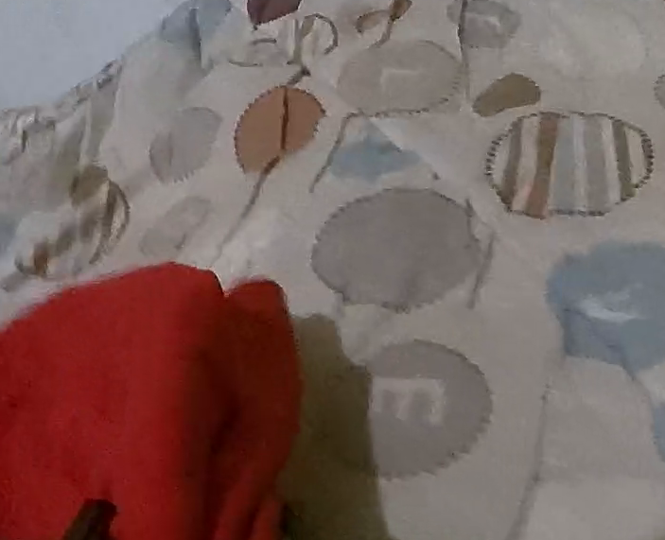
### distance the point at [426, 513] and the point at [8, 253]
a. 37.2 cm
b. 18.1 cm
a. 37.2 cm

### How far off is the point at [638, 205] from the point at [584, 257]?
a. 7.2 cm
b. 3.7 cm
b. 3.7 cm

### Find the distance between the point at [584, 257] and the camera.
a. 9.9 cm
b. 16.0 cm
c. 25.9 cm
c. 25.9 cm

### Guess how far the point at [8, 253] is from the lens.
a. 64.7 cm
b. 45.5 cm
b. 45.5 cm

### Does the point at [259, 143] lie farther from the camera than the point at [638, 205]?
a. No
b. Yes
b. Yes

